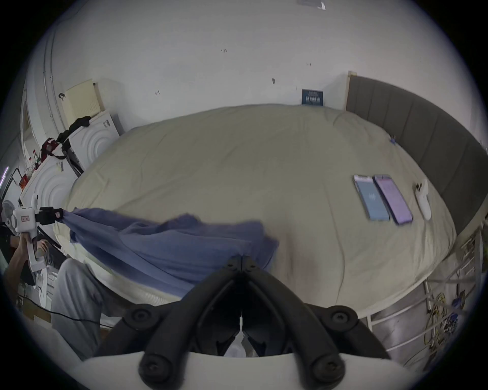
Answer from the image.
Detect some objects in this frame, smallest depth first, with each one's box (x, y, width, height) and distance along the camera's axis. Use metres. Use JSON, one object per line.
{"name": "beige cardboard sheet", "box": [66, 105, 390, 211], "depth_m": 0.351}
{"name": "small blue object", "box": [302, 90, 22, 16], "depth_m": 0.877}

